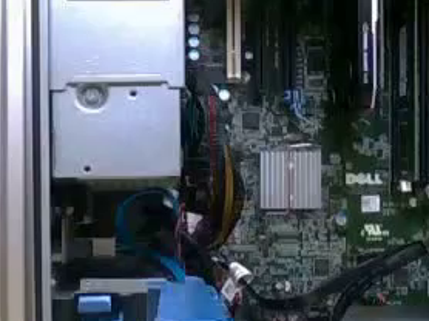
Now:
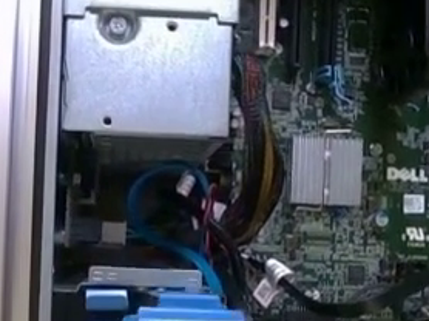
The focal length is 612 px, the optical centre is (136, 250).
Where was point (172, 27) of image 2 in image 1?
[133, 93]
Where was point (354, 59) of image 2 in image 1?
[313, 81]
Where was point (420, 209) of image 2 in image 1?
[376, 208]
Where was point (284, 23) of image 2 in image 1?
[249, 56]
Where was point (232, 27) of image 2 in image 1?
[179, 87]
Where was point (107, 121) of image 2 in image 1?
[87, 169]
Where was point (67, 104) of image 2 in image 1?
[55, 158]
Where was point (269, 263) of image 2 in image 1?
[231, 266]
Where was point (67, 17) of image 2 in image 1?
[52, 91]
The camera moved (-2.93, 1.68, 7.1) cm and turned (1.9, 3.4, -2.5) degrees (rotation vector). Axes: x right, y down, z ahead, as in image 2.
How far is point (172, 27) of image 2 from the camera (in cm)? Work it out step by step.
In image 1: (133, 93)
Lens distortion: small
Corrected for the turn = (133, 93) rotated by (-1.9, -3.4, 2.5) degrees = (103, 113)
Shift in y = 113 - 27 = 86 px
Pixels from centre = 113 - 250 = -137 px
Depth = (focal length * move down - pixels from centre * move ahead) / shift = (612 * 1.68 - (-137) * 7.1) / 86 = (1028.16 - (-972.7)) / 86 = 2000.86 / 86 = 23.3 cm
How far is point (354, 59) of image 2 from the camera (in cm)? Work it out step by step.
In image 1: (313, 81)
Lens distortion: small
Corrected for the turn = (313, 81) rotated by (-1.9, -3.4, 2.5) degrees = (280, 112)
Shift in x = 280 - 354 = -74 px
Pixels from centre = 280 - 136 = 144 px
Depth = (focal length * move right - pixels from centre * move ahead) / shift = (612 * (-2.93) - 144 * 7.1) / (-74) = (-1793.16 - 1022.4) / (-74) = -2815.56 / (-74) = 38.0 cm
